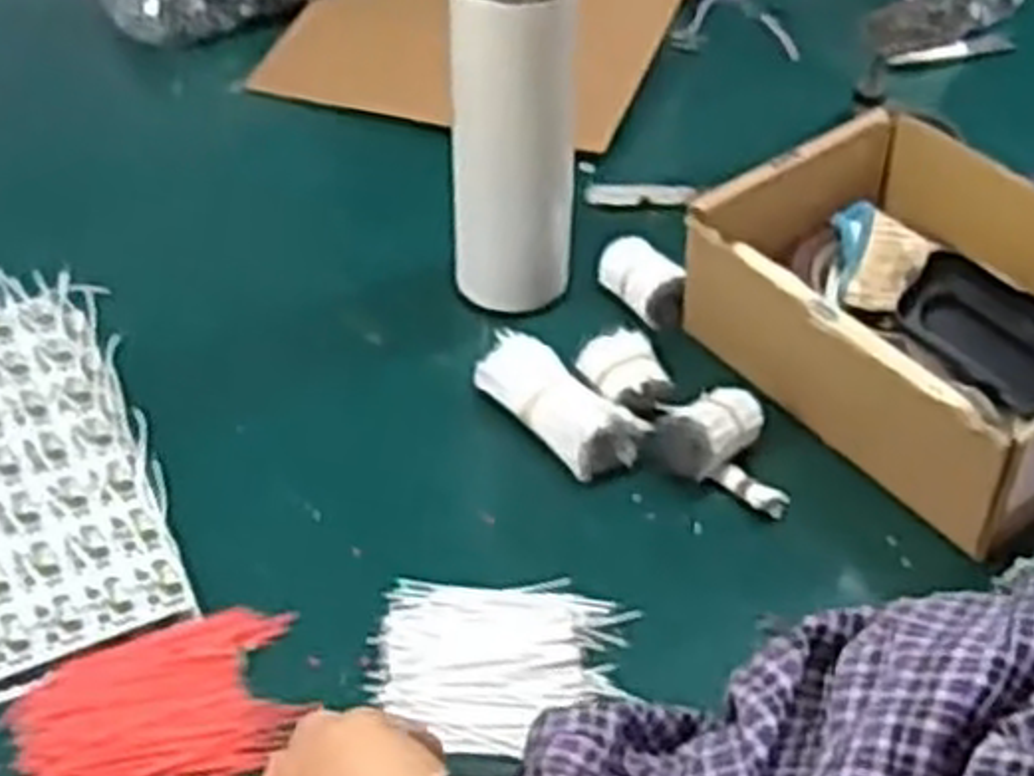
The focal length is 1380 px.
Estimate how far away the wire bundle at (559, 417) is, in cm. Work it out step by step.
Opposite edges: (487, 351), (632, 467)
Actual span ≈ 9.6 cm
Span in the image = √((632 − 487)² + (467 − 351)²) = 186 px
Distance = focal length × actual span ÷ span in the image = 1380 × 9.6 ÷ 186 = 71.2 cm
